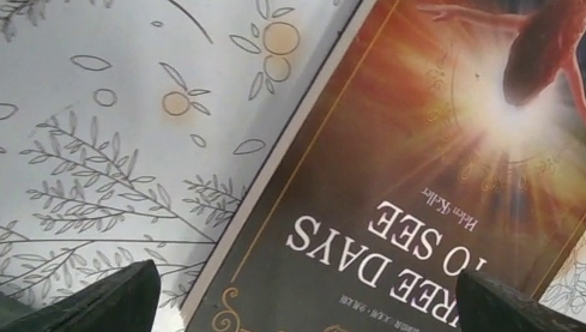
What distance separates point (60, 41) from the camera (centimeters)? Digits only.
16.6
Which sits further from the lens, point (406, 26) or point (541, 285)?
point (541, 285)
Need depth of point (263, 100) from the camera. In centimeters, please. Digits only.
18.6
What's the distance from my viewpoint to point (174, 263) (centimeters)? Digits only.
18.9
Could you estimate how far point (330, 49) is from the camera (centimeters)? Digits only.
18.9
